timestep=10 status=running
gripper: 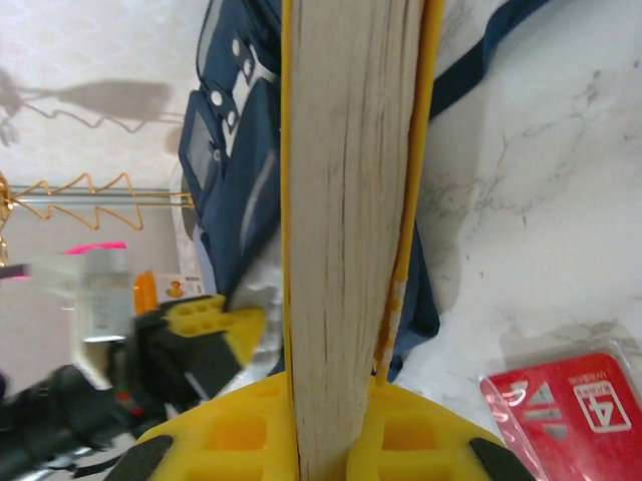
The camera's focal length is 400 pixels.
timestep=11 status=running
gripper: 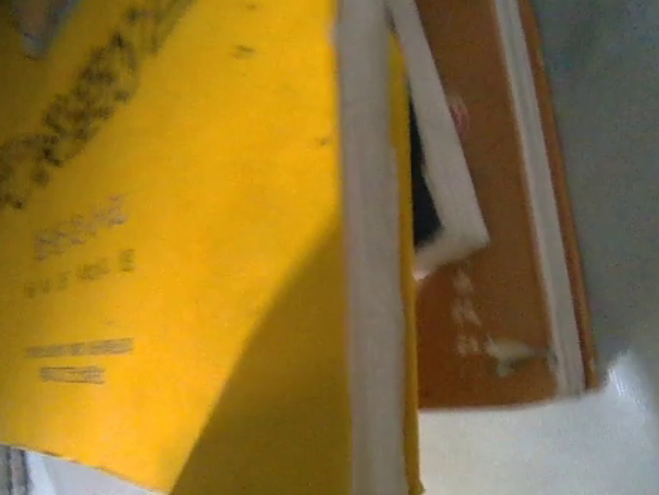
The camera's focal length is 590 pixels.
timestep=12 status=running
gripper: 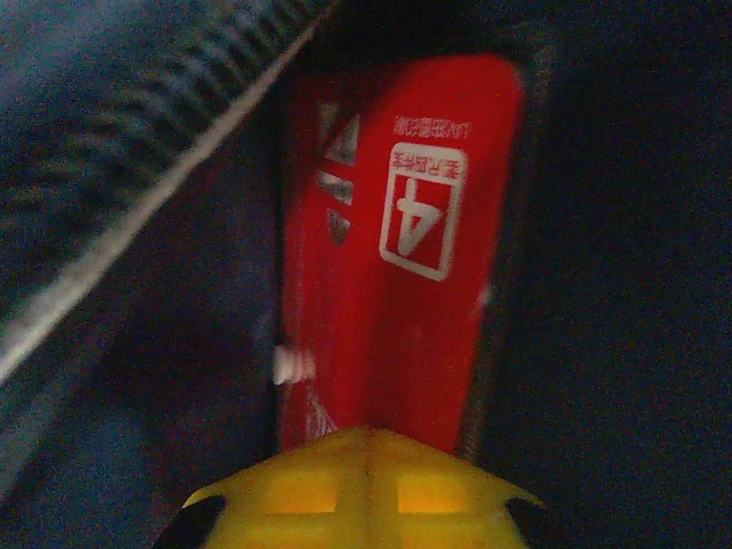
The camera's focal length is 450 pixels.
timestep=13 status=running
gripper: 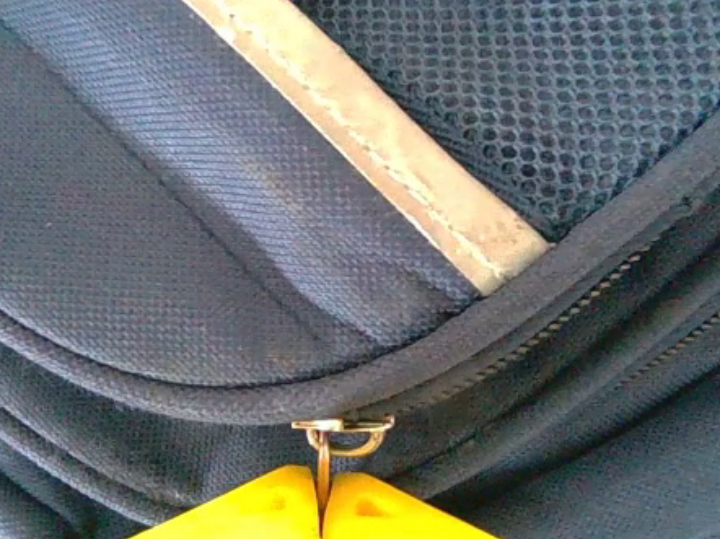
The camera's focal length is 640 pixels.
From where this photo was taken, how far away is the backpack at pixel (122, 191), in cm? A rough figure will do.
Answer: 9
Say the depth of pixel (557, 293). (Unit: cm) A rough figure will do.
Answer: 8
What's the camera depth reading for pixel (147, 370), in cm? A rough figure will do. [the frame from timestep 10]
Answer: 24
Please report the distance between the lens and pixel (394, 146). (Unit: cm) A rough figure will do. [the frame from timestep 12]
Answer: 10
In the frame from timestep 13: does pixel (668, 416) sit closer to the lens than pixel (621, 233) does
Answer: No
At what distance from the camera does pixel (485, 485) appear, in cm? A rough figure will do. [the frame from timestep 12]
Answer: 7
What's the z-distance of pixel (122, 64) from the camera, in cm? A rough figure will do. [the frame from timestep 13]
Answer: 9
